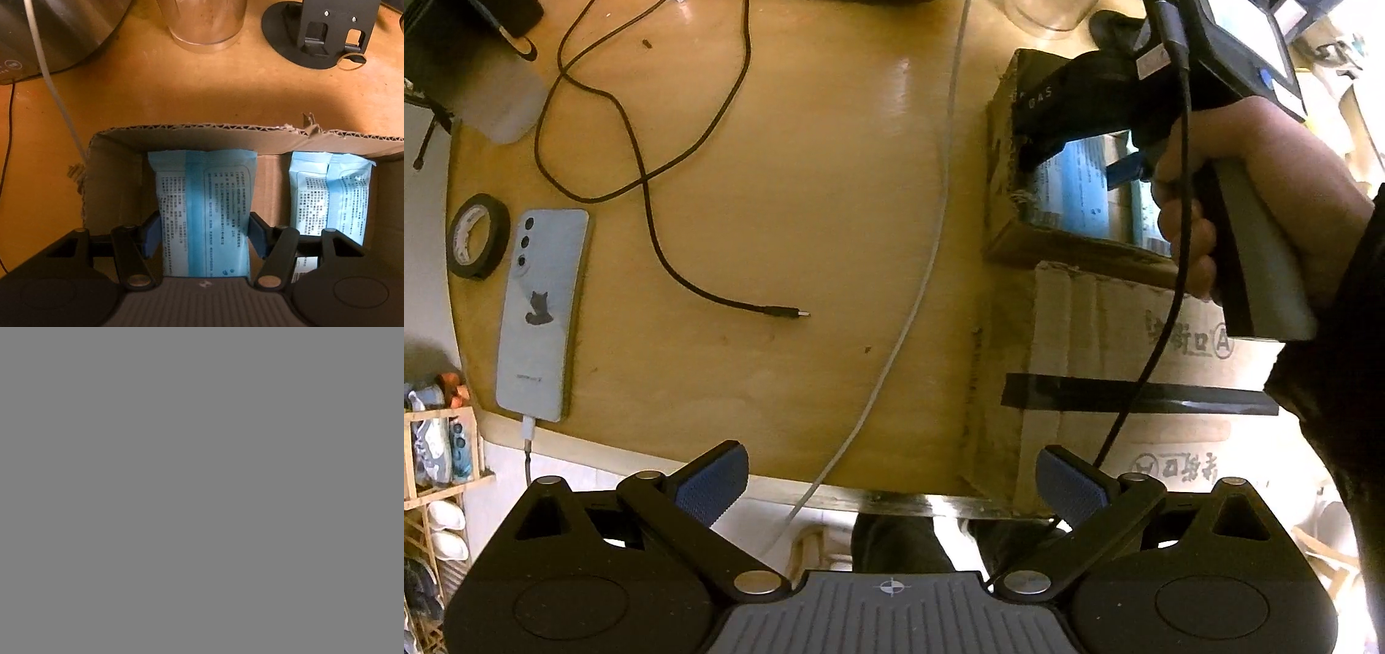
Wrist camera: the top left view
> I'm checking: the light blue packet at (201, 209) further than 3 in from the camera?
yes
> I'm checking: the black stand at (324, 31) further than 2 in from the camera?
yes
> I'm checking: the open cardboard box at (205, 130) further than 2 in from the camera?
yes
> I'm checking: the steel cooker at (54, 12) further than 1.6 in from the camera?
yes
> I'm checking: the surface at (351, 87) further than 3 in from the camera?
yes
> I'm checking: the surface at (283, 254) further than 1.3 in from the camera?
yes
